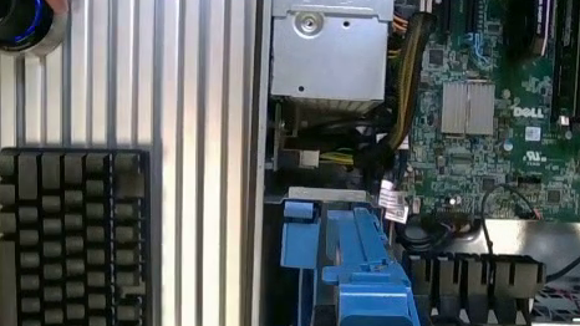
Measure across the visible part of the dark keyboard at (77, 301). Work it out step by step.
Real size ≈ 12.1 cm
Opposite edges: (0, 301), (147, 301)
Size in the image = 147 − 0 = 147 px
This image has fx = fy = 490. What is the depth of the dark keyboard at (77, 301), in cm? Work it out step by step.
Distance = focal length × real size / size in the image = 490 × 12.1 / 147 = 40.3 cm
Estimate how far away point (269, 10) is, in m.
0.26
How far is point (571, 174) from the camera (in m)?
0.43
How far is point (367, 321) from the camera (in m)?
0.12
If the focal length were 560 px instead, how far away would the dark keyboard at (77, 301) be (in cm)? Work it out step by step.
Distance = focal length × real size / size in the image = 560 × 12.1 / 147 = 46.1 cm
